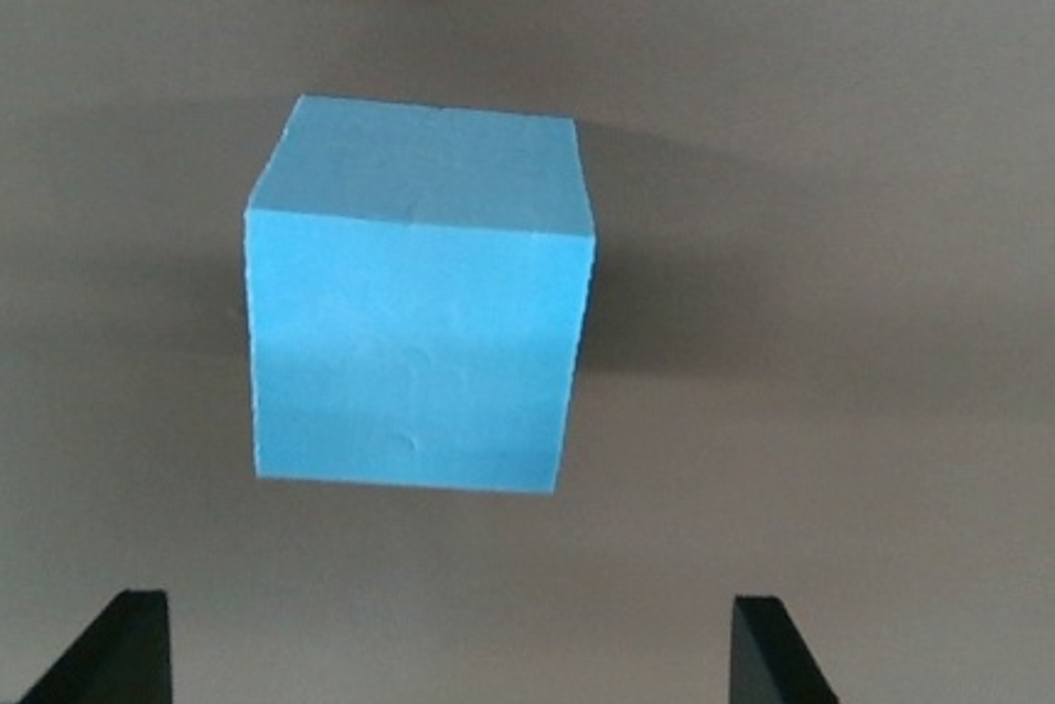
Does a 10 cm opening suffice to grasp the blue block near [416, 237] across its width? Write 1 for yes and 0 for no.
1
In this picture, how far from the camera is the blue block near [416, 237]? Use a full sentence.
Seen from the camera, the blue block near [416, 237] lies at a depth of 0.170 m.
